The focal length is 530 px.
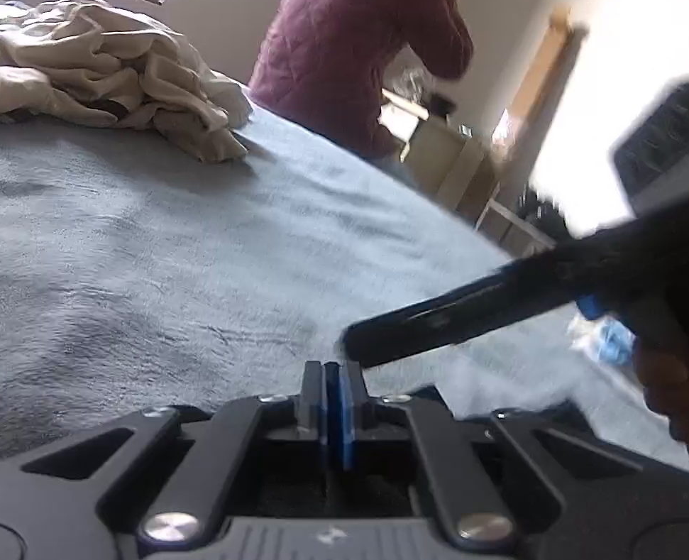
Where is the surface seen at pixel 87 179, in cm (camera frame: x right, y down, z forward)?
(-19.7, -7.5, 36.6)

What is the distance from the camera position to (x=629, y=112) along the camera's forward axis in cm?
162.3

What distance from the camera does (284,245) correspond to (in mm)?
448

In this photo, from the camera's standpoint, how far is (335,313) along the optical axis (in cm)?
37.4

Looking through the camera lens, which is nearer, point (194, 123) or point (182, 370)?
point (182, 370)

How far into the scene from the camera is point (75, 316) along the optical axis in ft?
0.725

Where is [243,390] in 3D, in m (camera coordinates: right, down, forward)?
(-0.047, 0.052, 0.240)

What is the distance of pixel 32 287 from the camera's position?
0.224 meters

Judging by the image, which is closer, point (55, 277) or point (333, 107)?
point (55, 277)

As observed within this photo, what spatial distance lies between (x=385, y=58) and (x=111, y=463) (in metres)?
1.323

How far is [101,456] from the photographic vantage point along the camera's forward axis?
0.277ft

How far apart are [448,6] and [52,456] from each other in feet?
4.388

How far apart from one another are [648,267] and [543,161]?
6.168ft

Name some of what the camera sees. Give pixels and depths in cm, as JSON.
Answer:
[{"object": "grey bed", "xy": [55, 260], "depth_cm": 25.3}]

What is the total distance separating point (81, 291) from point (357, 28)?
1136 millimetres

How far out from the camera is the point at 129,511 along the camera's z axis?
69 mm

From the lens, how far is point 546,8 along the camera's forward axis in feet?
6.076

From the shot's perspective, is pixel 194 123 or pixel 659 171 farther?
pixel 194 123
